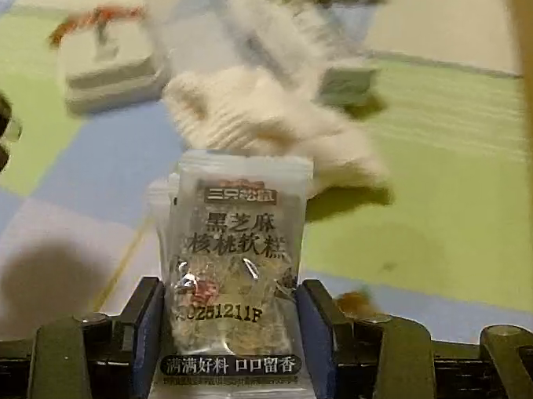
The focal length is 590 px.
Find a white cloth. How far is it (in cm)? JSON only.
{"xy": [238, 110], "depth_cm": 27.6}
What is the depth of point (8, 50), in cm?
42.1
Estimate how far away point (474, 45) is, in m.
0.380
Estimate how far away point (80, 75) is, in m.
0.347
